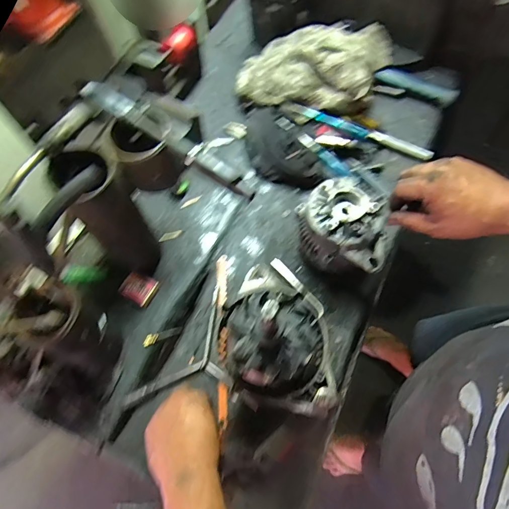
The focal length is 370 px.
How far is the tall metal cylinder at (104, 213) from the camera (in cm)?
56.4
